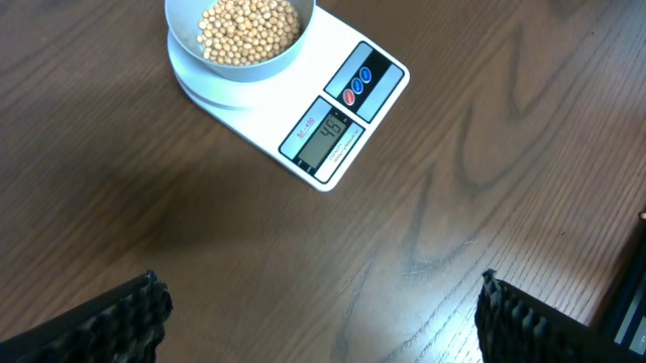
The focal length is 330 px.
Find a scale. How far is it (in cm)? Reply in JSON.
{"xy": [308, 112], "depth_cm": 30.7}
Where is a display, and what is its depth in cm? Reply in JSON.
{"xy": [330, 130], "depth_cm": 30.7}
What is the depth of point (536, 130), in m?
0.334
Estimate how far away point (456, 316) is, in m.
0.295
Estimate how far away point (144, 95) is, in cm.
32.8
